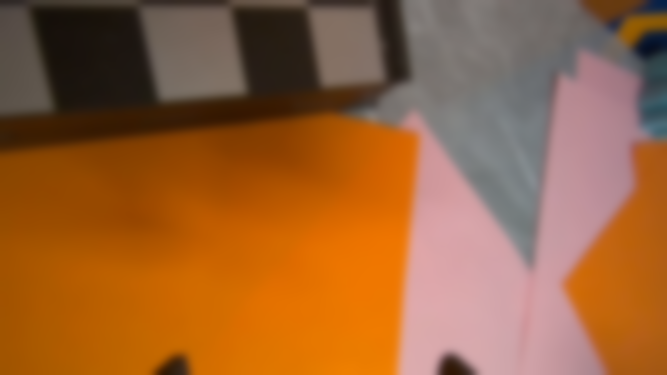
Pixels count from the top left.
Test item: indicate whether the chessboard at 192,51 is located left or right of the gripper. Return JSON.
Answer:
{"result": "left"}
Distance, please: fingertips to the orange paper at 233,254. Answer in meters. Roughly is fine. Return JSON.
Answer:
{"result_m": 0.08}
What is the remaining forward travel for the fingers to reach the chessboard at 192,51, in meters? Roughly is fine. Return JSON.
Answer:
{"result_m": 0.06}
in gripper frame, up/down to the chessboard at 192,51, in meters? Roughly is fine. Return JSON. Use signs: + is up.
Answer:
{"up_m": 0.10}
